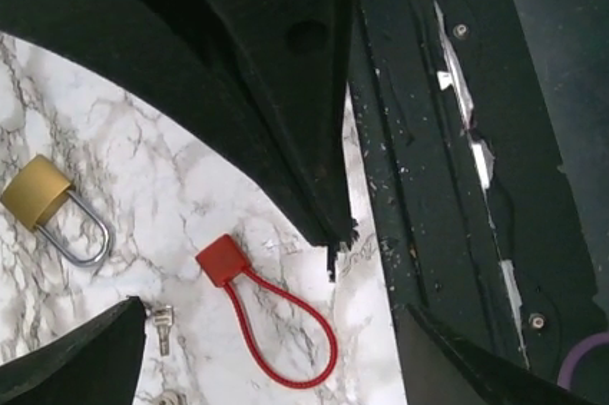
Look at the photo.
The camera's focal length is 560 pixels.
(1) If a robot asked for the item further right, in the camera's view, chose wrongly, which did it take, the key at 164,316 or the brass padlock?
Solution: the brass padlock
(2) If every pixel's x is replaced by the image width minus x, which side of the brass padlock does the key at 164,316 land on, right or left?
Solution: left
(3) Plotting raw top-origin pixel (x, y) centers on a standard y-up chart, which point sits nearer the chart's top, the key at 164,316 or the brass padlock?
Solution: the key
